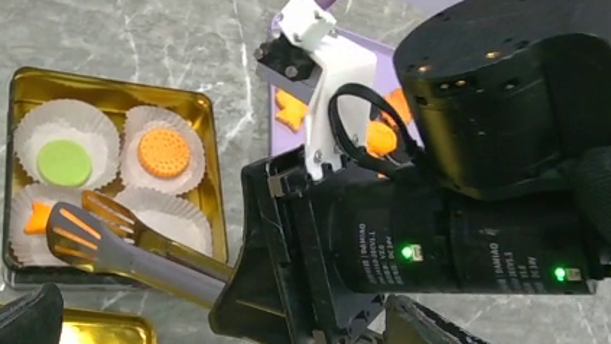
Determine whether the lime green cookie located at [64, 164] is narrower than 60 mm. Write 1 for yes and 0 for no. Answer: 1
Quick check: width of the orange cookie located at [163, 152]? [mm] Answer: Looks like 50 mm.
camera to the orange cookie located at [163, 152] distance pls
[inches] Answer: Depth: 20.3 in.
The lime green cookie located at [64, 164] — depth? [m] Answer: It's roughly 0.472 m from the lens.
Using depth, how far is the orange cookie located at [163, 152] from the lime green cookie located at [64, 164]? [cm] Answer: ~9.0 cm
